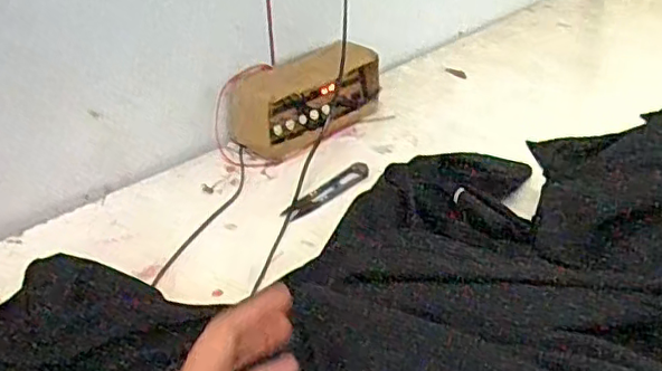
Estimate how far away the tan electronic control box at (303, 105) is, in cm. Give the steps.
Edge pixels: (228, 134), (379, 69)
Physical span ≈ 19.5 cm
Span in the image = √((379 - 228)² + (134 - 69)²) = 164 px
Focal length ≈ 660 px
Depth = focal length · physical span / span in the image = 660 · 19.5 / 164 = 78.5 cm
